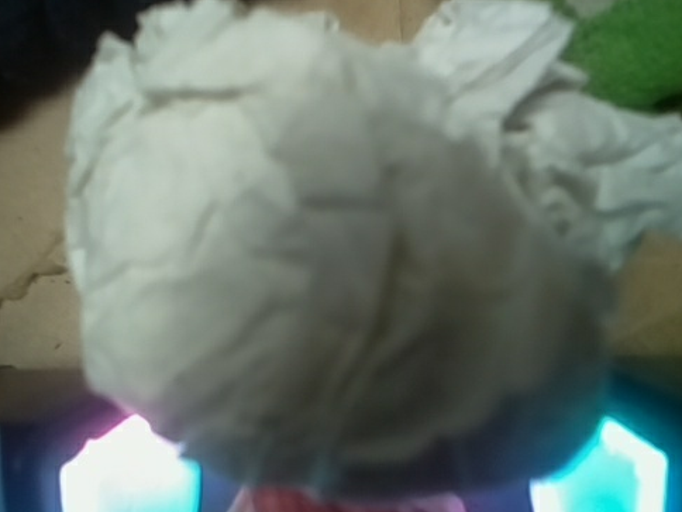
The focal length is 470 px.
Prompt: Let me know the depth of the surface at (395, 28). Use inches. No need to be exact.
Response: 3

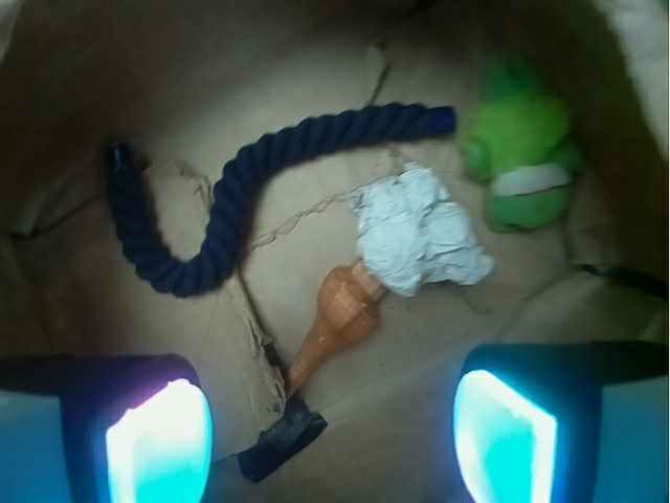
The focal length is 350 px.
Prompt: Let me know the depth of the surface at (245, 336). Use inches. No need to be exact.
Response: 7

